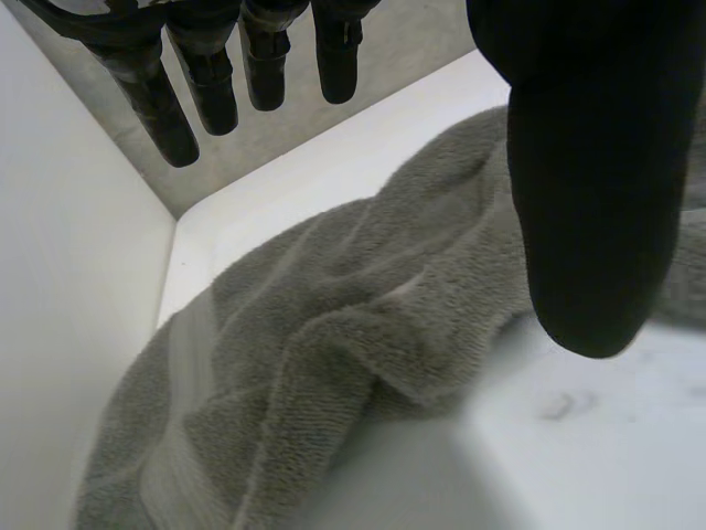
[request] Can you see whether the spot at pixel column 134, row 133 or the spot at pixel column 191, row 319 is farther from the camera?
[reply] the spot at pixel column 134, row 133
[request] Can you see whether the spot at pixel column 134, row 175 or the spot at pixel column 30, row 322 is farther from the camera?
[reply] the spot at pixel column 134, row 175
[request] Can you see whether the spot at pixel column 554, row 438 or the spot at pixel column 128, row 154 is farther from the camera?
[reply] the spot at pixel column 128, row 154
